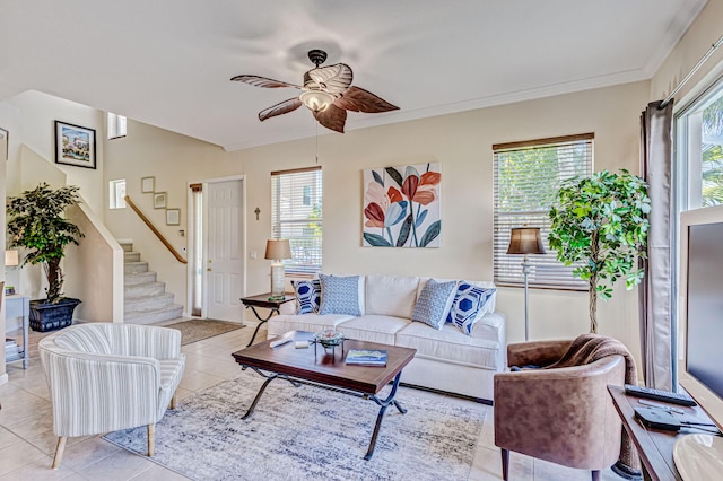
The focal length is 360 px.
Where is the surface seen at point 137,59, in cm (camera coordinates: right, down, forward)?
(-179, -145, 284)

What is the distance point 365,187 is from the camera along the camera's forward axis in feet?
14.2

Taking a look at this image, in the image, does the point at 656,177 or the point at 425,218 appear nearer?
the point at 656,177

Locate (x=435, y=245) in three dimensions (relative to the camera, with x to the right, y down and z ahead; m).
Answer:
(0.82, 0.06, 3.94)

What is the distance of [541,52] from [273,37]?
204 cm

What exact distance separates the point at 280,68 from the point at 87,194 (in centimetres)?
592

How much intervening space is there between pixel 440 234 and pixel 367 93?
6.06ft

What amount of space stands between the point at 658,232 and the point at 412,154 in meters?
2.36

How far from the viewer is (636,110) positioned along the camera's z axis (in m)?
3.12

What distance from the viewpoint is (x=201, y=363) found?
149 inches

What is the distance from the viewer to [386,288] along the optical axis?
3.87m

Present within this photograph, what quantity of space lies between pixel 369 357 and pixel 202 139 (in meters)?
4.22

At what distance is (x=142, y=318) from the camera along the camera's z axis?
17.6ft

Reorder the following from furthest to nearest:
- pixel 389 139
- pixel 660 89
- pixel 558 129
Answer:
pixel 389 139 > pixel 558 129 > pixel 660 89

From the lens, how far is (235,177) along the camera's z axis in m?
5.42

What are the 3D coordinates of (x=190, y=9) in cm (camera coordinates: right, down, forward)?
(-106, -144, 222)

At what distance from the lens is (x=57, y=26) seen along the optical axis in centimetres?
240

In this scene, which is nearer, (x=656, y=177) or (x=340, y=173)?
(x=656, y=177)

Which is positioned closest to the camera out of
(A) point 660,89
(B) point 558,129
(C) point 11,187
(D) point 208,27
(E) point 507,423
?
(E) point 507,423

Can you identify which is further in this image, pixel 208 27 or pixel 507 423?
pixel 208 27

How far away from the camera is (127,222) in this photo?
6703mm

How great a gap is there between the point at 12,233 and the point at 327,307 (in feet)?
14.6

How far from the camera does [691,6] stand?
2174 mm
